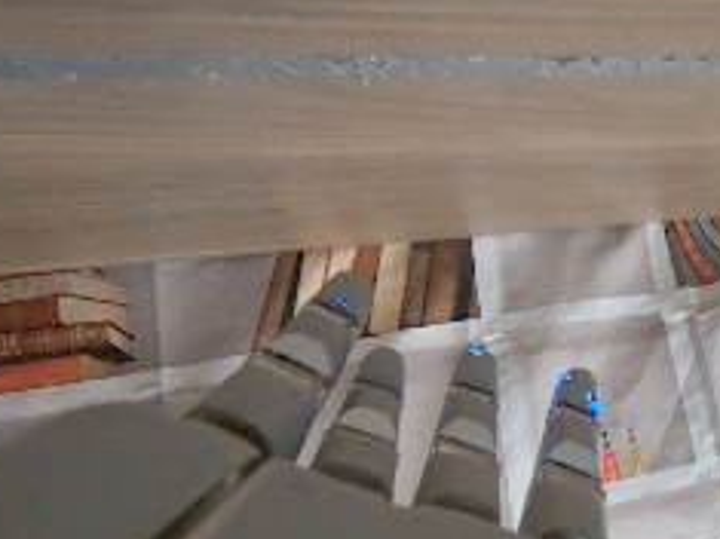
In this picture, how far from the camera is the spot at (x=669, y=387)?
56.2cm.
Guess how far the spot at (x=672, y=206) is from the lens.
55.9cm.
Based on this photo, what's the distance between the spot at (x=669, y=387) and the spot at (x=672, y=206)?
15.0cm.
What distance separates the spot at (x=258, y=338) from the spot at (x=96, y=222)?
13.3cm.
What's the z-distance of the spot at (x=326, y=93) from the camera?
35.0cm.
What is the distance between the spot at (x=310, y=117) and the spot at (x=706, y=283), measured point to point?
41.0cm.
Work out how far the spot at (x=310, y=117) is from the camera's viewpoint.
37.3cm.
